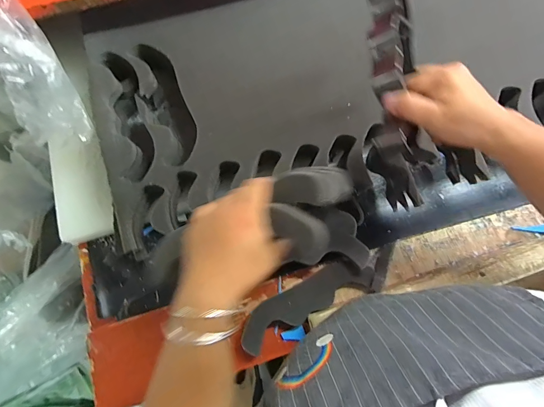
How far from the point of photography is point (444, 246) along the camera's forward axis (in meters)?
0.487

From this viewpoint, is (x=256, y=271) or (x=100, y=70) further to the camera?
(x=100, y=70)

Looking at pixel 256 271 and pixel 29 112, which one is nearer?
pixel 256 271

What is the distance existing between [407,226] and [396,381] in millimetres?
325

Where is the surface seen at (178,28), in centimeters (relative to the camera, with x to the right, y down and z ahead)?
(-15.3, -28.4, 50.4)

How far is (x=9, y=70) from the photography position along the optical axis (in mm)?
341

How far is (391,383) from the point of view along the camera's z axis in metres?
0.212

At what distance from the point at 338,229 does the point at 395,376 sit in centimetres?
24.9

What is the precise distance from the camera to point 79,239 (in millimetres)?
475

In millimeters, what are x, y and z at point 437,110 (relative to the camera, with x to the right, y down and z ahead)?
(165, -93, 313)

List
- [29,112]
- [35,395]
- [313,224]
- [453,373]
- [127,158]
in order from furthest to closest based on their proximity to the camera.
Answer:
[35,395]
[127,158]
[29,112]
[313,224]
[453,373]

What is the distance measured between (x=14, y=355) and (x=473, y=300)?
2.162 feet

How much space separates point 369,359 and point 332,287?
21.7cm

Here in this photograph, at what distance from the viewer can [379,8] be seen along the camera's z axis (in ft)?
1.163

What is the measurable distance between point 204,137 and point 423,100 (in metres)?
0.283

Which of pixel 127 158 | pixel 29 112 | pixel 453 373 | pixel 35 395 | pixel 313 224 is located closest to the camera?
pixel 453 373

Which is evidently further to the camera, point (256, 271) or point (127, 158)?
point (127, 158)

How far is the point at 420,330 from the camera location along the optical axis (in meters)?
0.244

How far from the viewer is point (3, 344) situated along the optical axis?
491 millimetres

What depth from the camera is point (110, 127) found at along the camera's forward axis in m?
0.431

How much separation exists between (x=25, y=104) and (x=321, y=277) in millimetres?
426

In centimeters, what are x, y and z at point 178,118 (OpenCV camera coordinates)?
(-15.8, -14.4, 52.4)

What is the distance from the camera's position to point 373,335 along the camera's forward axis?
254 mm
